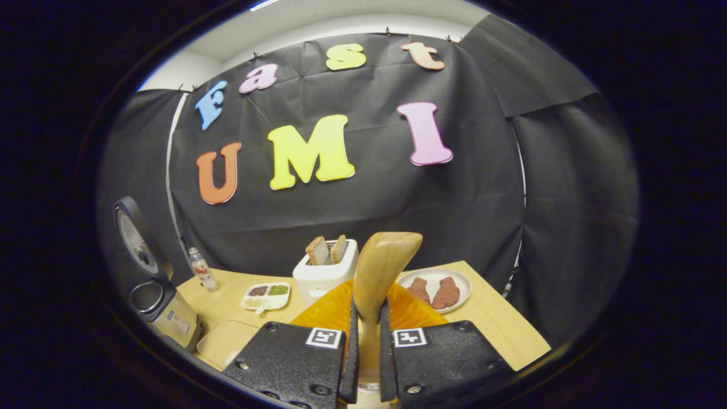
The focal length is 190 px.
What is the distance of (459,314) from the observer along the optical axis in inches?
11.95

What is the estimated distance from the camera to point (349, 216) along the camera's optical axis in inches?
26.48

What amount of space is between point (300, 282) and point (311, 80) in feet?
2.994

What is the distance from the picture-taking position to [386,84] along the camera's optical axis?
24.23 inches

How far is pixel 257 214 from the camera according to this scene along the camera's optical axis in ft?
2.202

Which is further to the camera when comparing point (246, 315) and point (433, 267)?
point (433, 267)

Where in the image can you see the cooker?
[162,309]

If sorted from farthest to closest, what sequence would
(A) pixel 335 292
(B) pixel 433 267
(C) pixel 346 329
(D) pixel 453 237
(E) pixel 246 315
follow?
(D) pixel 453 237 → (B) pixel 433 267 → (E) pixel 246 315 → (A) pixel 335 292 → (C) pixel 346 329

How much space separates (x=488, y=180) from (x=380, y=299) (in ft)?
2.418

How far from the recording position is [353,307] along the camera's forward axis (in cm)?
9.8

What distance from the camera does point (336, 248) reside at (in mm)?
399

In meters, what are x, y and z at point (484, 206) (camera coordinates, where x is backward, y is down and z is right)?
(-0.628, -0.009, 0.486)

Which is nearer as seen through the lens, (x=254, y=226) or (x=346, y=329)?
(x=346, y=329)

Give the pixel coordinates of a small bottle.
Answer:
(199, 270)

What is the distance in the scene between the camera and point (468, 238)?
2.137 feet

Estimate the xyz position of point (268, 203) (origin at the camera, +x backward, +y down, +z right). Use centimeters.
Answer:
(-67.1, -2.5, -39.6)

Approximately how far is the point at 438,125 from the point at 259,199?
79.7cm

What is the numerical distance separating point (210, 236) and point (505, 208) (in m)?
1.399

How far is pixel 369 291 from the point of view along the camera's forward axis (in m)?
0.096
